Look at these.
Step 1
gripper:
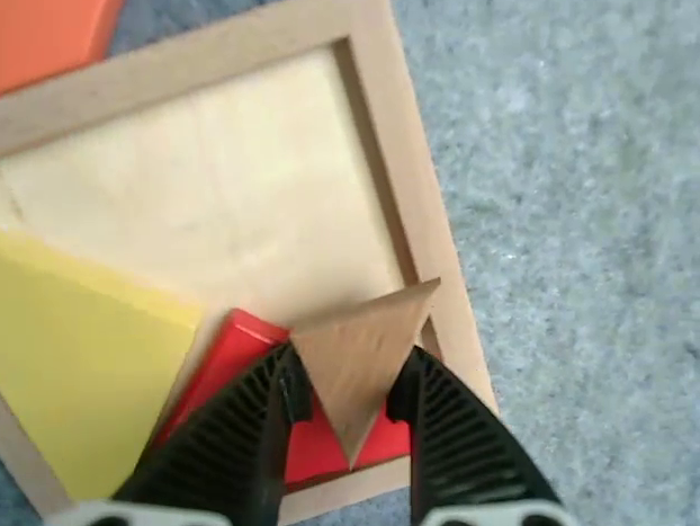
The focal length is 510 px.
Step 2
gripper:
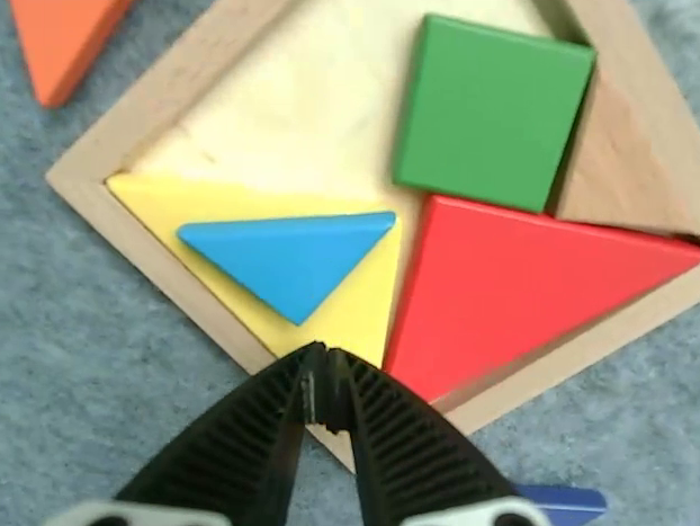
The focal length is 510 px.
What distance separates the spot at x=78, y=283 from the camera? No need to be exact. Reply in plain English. It's 135 mm away.
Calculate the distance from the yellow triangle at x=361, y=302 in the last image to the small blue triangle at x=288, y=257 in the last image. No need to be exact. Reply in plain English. Straight line: 22 mm.
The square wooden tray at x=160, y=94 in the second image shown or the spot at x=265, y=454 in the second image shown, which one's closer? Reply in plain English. Closer: the spot at x=265, y=454 in the second image shown
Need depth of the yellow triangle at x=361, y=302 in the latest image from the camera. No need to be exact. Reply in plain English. Close to 124 mm.
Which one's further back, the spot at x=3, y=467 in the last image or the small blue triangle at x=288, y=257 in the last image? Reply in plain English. The farther one is the spot at x=3, y=467 in the last image.
